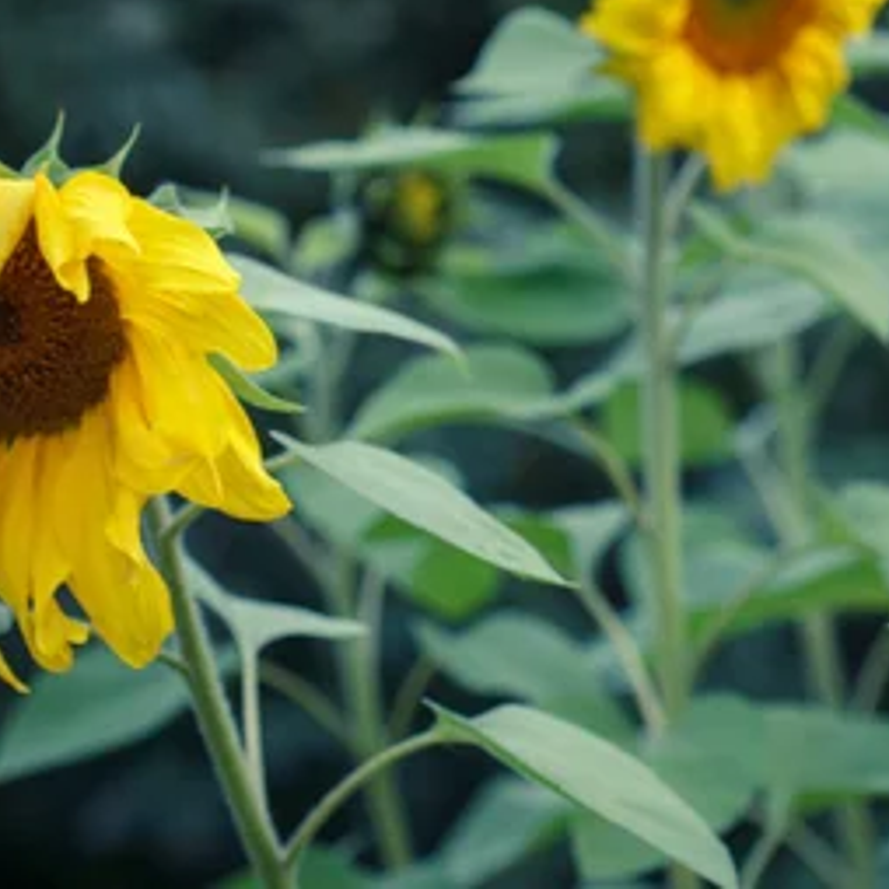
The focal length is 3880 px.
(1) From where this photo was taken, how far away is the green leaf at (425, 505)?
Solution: It's roughly 44.7 inches from the lens.
